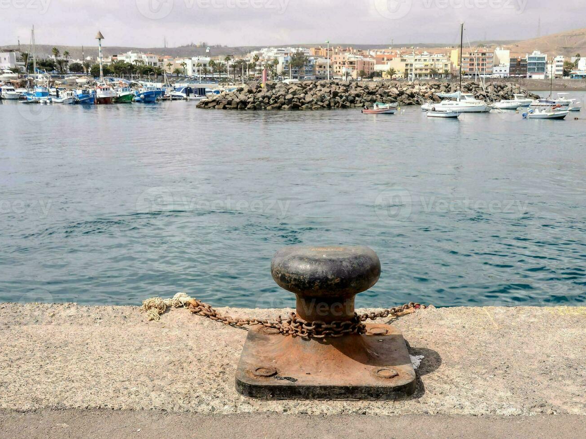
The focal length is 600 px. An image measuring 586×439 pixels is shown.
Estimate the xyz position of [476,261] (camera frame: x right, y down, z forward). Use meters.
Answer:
(3.31, 0.76, 10.78)

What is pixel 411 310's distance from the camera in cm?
499

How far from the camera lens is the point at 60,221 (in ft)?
47.0

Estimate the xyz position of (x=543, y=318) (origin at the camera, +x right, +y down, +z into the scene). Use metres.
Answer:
(1.94, 0.77, 4.63)

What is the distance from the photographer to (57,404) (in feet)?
11.0

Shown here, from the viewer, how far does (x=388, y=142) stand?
34180 millimetres

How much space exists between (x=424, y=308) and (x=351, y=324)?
1516mm

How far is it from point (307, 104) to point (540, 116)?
27311 mm

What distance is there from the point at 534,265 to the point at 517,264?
284 mm

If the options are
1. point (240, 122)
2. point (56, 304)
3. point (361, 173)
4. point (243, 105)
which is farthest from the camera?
point (243, 105)

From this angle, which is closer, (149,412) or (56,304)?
(149,412)

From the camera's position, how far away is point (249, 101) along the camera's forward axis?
234 ft

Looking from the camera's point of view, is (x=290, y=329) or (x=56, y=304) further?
(x=56, y=304)

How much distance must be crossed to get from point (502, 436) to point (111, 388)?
2.18 m

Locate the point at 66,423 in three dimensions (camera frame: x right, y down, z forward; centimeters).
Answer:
(-118, 106, 316)

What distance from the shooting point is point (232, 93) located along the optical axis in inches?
3075

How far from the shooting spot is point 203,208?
15549mm

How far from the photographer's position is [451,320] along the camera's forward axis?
4.69 metres

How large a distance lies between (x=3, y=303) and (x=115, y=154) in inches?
954

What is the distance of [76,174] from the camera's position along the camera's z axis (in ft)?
72.1

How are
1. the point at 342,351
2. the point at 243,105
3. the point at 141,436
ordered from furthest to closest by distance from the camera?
the point at 243,105
the point at 342,351
the point at 141,436

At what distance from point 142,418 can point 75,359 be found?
101 centimetres

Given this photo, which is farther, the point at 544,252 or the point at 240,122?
the point at 240,122
